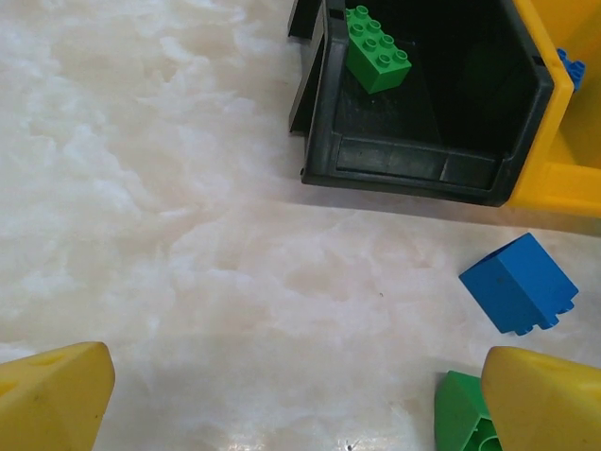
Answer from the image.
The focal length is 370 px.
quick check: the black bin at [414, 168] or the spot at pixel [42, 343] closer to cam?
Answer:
the spot at pixel [42, 343]
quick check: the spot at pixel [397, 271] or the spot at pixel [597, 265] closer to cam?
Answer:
the spot at pixel [397, 271]
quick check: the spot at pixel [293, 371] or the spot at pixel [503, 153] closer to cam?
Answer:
the spot at pixel [293, 371]
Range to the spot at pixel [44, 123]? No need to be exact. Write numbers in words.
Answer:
nineteen centimetres
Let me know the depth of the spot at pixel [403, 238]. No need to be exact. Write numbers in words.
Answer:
twenty-two centimetres
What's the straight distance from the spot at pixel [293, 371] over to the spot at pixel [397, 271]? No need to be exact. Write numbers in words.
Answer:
eight centimetres
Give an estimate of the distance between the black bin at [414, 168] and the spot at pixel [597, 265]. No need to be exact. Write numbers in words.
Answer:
sixteen centimetres
